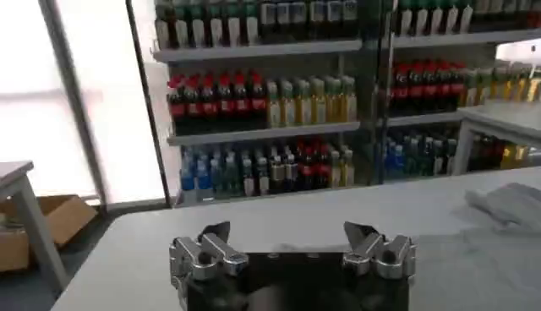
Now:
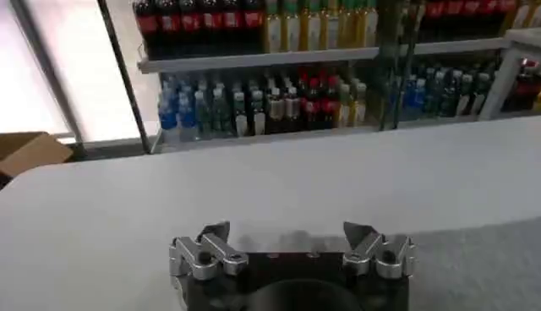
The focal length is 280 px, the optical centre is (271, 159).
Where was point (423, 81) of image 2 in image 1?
[400, 147]
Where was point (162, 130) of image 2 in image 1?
[182, 192]
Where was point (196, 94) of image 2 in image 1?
[211, 161]
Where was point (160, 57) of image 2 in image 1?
[185, 134]
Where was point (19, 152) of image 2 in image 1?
[56, 211]
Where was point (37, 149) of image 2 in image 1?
[69, 209]
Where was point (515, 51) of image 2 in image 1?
[467, 124]
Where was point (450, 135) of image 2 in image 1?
[387, 190]
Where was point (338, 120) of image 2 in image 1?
[331, 181]
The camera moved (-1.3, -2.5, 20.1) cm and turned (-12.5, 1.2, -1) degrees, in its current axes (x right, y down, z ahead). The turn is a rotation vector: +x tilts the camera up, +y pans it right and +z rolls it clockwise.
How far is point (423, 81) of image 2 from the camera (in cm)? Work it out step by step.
In image 1: (400, 147)
Lens distortion: small
With the camera's turn undone = (400, 147) rotated by (12.5, -1.2, 1) degrees = (398, 87)
Parallax in x = 398 − 423 = -25 px
Pixels from centre = 398 − 271 = 127 px
Depth = (focal length × move right − pixels from centre × move ahead) ÷ parallax = (280 × (-1.3) − 127 × 20.1) ÷ (-25) = (-364 − 2552.7) ÷ (-25) = -2916.7 ÷ (-25) = 116.7 cm
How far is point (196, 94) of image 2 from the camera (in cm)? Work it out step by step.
In image 1: (211, 161)
Lens distortion: small
With the camera's turn undone = (211, 161) rotated by (12.5, -1.2, 1) degrees = (204, 98)
Parallax in x = 204 − 196 = 8 px, too small to triangulate
Estimated depth ≈ 105.8 cm
